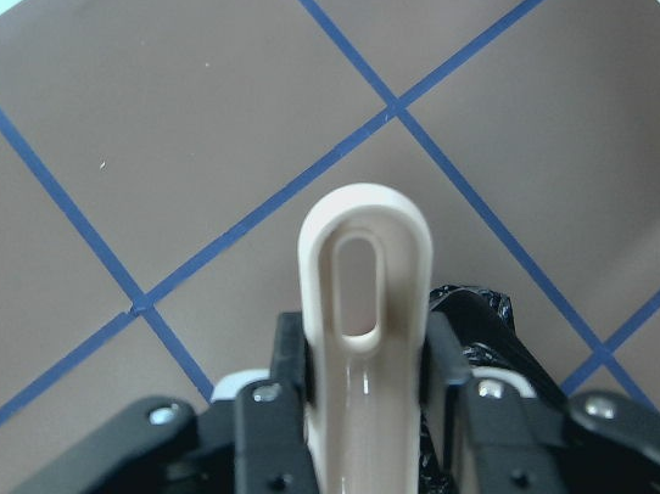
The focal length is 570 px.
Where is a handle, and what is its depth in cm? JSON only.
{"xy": [363, 415], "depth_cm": 15.9}
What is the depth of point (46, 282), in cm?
39.5
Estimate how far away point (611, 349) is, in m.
0.418
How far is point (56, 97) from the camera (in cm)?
41.7
